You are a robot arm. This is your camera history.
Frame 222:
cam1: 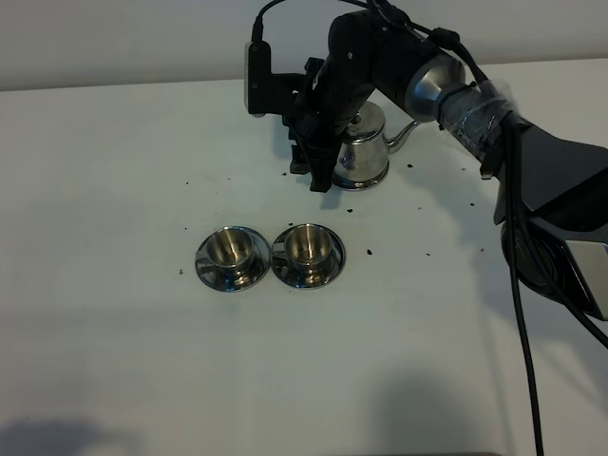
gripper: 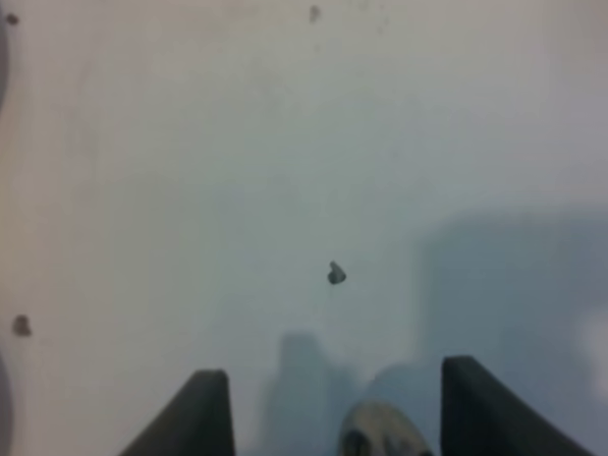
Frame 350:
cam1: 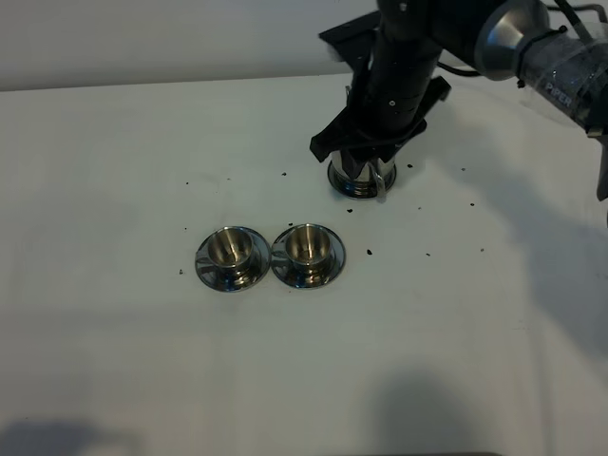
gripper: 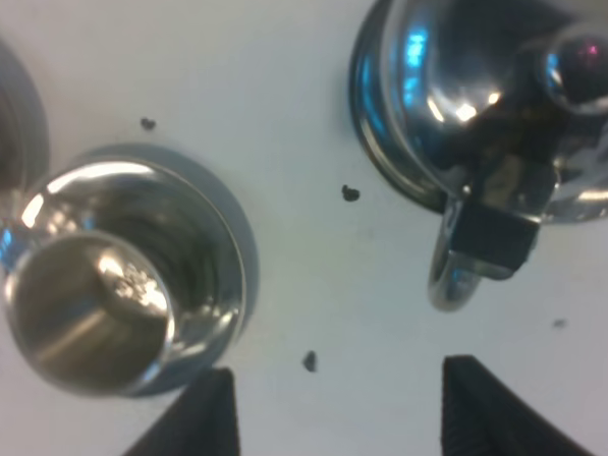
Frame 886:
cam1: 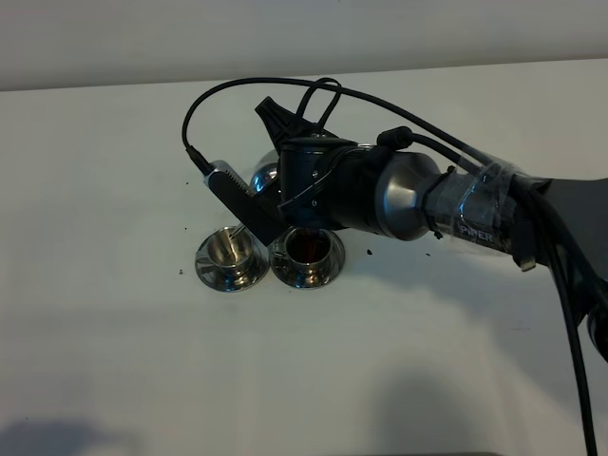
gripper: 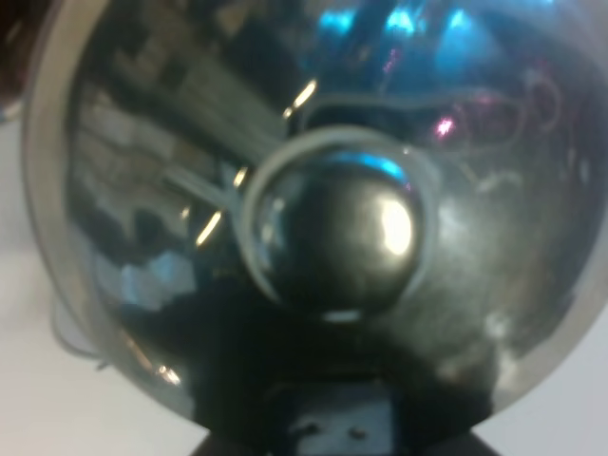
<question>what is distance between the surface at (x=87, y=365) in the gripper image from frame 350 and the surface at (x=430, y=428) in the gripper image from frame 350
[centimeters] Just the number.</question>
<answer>13.7</answer>
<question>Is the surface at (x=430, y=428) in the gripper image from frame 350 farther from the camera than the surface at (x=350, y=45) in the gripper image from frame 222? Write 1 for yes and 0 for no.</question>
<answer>1</answer>
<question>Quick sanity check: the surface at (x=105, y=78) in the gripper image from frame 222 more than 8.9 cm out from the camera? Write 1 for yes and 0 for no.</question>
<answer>1</answer>
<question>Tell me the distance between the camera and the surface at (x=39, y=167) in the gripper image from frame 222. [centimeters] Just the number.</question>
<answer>17.1</answer>
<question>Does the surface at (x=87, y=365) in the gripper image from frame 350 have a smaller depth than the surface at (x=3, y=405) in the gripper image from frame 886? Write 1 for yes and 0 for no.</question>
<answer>1</answer>
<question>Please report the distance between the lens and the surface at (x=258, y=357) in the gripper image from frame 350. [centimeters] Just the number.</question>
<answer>25.6</answer>
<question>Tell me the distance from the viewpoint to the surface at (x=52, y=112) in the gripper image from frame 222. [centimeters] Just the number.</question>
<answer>17.3</answer>
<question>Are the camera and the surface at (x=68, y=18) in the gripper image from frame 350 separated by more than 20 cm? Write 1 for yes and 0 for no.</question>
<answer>1</answer>
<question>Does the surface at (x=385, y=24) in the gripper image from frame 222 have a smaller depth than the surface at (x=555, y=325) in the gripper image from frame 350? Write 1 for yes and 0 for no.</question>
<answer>1</answer>
